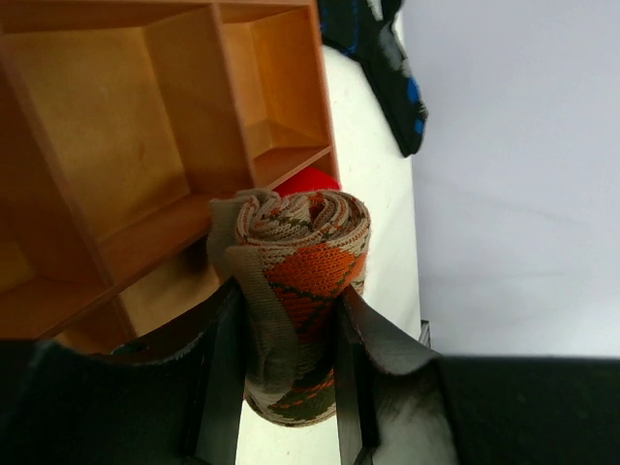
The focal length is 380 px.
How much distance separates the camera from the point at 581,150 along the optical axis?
0.509 metres

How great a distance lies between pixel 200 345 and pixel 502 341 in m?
0.767

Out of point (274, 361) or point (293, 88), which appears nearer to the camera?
point (274, 361)

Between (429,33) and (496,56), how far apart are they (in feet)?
0.319

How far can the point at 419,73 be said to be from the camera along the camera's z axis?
56.2 cm

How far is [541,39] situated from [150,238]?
0.543 metres

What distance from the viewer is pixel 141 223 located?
173mm

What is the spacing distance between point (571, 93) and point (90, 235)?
0.580 m

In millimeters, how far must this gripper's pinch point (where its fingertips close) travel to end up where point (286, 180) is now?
87

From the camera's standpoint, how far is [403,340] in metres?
0.083

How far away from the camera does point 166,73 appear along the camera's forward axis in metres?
0.174

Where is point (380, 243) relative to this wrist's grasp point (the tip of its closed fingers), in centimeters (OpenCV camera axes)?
(9.7, -0.7, 33.4)

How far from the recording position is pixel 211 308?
10.1cm

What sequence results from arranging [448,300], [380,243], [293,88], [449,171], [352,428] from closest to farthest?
1. [352,428]
2. [293,88]
3. [380,243]
4. [449,171]
5. [448,300]

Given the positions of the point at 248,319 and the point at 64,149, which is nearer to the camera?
the point at 248,319

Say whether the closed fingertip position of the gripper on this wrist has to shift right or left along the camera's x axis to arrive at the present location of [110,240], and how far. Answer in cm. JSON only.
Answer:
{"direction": "left", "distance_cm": 7.8}

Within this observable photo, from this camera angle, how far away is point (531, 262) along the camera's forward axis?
614mm

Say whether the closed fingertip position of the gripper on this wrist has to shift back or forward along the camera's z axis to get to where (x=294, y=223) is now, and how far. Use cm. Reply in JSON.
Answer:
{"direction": "back", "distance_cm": 2.7}

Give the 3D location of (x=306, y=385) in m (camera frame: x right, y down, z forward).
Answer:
(-0.001, 0.049, 0.123)

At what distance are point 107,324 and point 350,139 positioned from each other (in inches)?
11.96

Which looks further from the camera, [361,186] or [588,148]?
[588,148]

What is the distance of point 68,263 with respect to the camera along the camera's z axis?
0.407 feet

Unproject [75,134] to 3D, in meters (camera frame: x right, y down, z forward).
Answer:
(-0.092, -0.040, 0.148)

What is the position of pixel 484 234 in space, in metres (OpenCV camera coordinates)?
(0.294, 0.000, 0.629)

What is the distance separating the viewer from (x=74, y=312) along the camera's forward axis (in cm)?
11.4

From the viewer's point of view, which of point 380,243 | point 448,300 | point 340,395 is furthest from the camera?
point 448,300

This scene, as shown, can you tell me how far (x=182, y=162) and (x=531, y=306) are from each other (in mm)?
659
